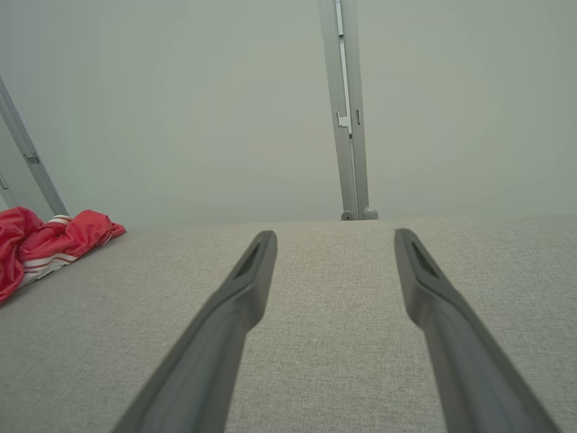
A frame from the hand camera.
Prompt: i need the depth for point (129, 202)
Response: ~1004 millimetres

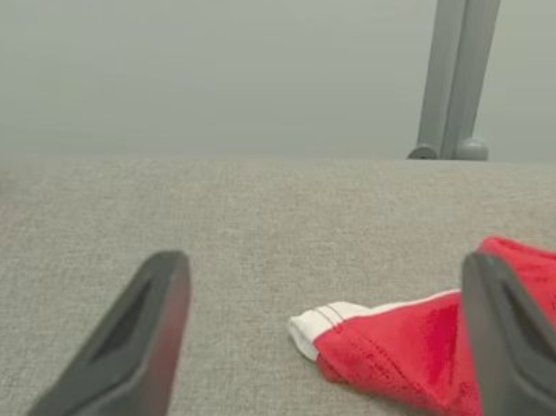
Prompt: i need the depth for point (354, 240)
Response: ~351 millimetres

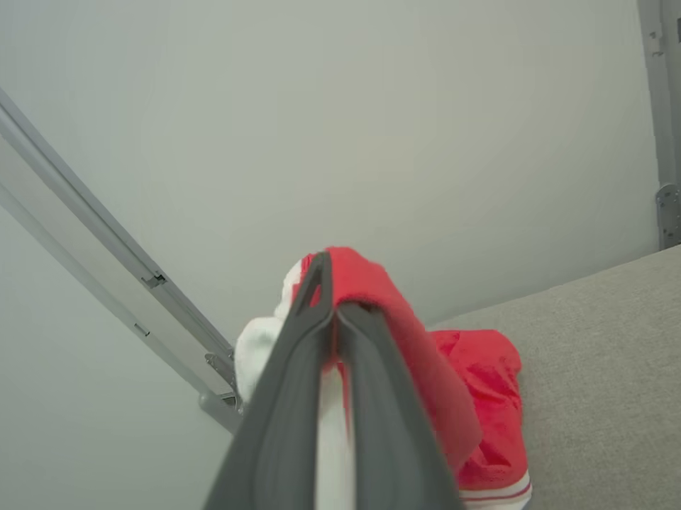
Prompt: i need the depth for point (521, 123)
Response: ~567 millimetres

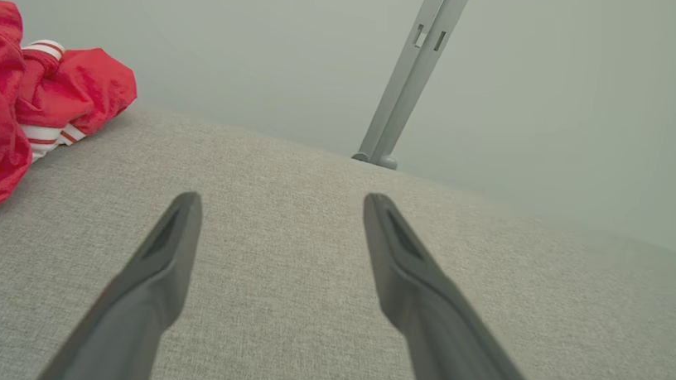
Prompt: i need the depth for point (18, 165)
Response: ~233 millimetres

